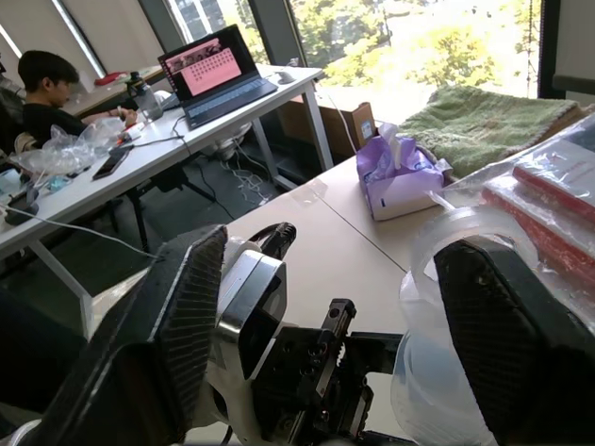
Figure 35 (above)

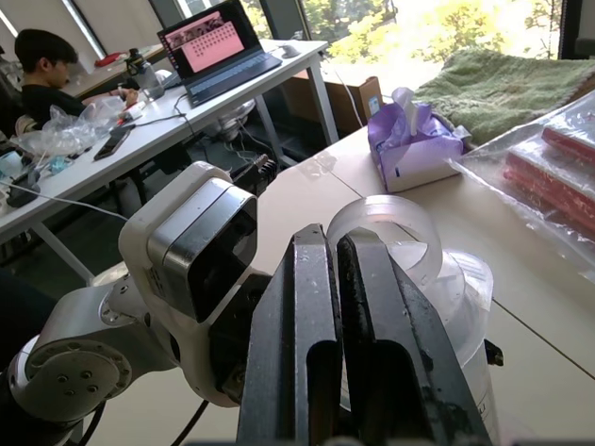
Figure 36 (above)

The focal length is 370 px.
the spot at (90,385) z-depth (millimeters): 204
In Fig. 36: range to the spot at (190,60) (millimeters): 1395
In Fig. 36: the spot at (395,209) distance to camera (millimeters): 105
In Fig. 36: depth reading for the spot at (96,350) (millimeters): 192
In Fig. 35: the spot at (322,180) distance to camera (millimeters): 640
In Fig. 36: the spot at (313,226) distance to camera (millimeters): 94
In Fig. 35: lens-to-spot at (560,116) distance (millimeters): 532
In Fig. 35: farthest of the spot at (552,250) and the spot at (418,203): spot at (418,203)
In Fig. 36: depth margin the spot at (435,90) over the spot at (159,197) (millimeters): 447
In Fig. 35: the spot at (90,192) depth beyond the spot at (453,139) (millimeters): 570
